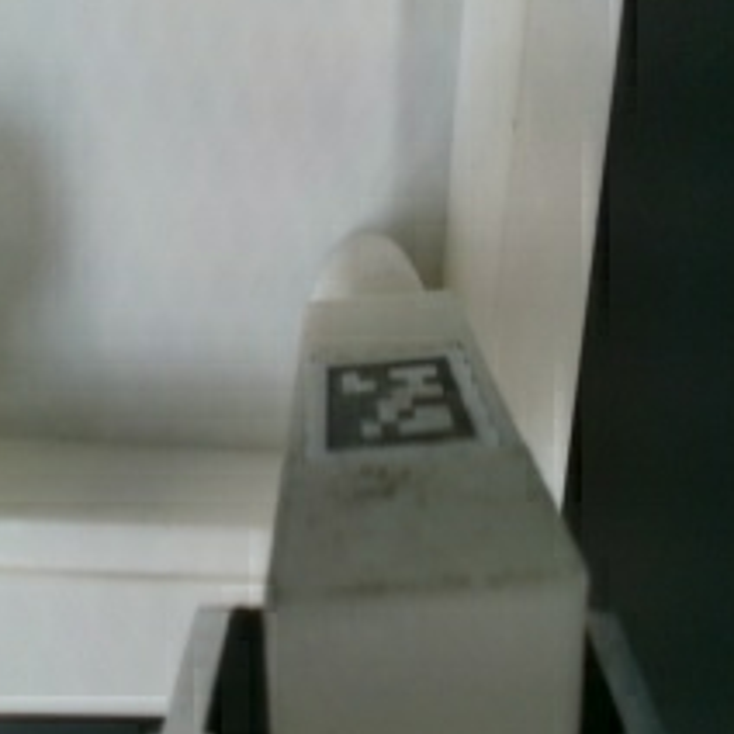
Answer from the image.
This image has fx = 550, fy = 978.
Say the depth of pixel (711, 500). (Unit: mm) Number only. 167
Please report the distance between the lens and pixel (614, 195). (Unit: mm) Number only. 147
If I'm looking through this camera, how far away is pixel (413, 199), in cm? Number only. 13.9
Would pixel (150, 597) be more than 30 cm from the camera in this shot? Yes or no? No
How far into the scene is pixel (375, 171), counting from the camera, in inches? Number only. 5.4
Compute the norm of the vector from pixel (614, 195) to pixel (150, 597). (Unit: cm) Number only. 13.0
